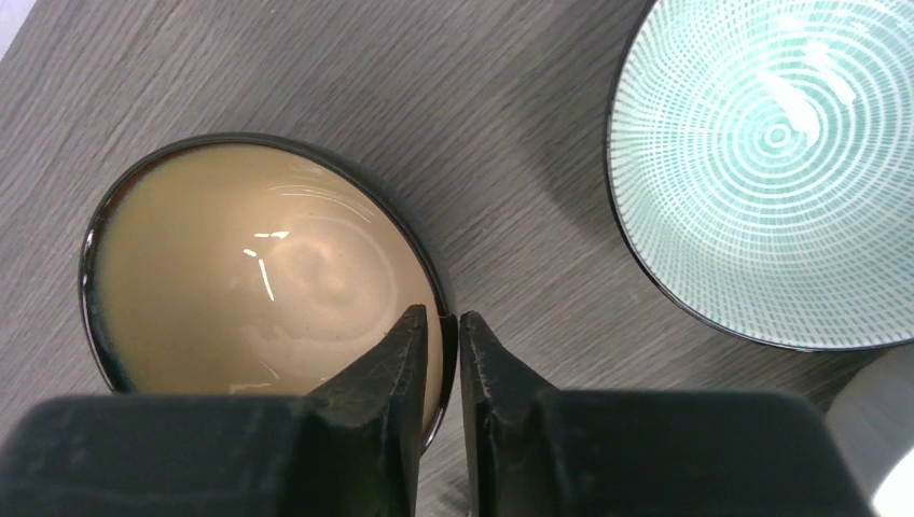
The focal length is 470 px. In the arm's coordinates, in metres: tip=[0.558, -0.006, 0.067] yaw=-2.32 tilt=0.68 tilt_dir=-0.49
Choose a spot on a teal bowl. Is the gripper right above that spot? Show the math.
Teal bowl: pixel (760, 112)
Where the gripper would land: (466, 283)
Gap right in the image ≈ 0.096 m
Gap up in the image ≈ 0.065 m
Image right, in the arm's axes = (cos(yaw), sin(yaw)) = (cos(-2.32), sin(-2.32)) = (-0.681, -0.732)
Image up, in the arm's axes = (-sin(yaw), cos(yaw)) = (0.732, -0.681)
Move = gap right · image right + gap up · image up = 0.096 · (-0.681, -0.732) + 0.065 · (0.732, -0.681) = (-0.018, -0.115) m
New position = tip + move = (0.558, -0.006) + (-0.018, -0.115) = (0.540, -0.121) m
Length of the move = √((-0.018)² + (-0.115)²) = 0.116 m
Lined up (within 0.02 m)? 0.116 ≥ 0.02, so no
